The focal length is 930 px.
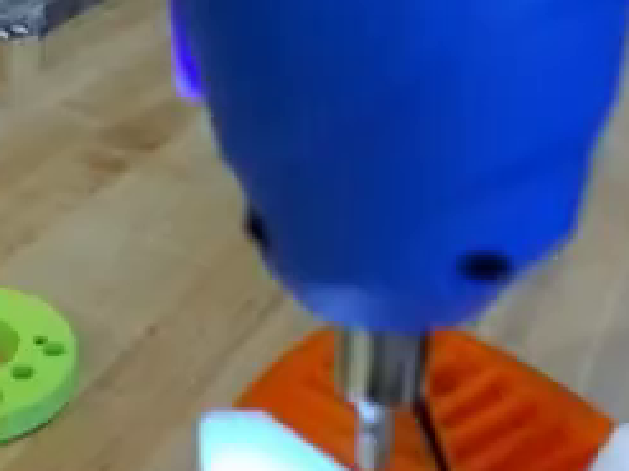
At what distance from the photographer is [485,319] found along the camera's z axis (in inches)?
19.14

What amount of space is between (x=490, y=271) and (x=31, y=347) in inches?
13.08

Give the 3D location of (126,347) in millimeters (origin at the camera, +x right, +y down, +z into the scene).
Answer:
(-88, 52, 426)

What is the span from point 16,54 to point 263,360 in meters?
0.334

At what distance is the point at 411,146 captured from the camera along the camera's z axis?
80mm

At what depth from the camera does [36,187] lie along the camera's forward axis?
534 mm

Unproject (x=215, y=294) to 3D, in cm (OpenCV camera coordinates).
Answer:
(-5.1, 3.0, 47.0)

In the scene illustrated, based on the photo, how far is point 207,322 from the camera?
0.451 metres

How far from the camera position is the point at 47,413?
37.4 centimetres

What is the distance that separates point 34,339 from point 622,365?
0.913ft

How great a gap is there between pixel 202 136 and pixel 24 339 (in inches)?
9.95

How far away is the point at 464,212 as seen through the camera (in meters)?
0.085

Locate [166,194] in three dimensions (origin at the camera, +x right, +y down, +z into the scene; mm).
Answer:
(-87, -24, 544)

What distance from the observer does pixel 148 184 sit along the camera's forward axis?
0.553m

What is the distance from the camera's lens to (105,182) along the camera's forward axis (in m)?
0.550

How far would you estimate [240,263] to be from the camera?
0.497 m

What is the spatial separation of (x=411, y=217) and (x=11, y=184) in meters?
0.487
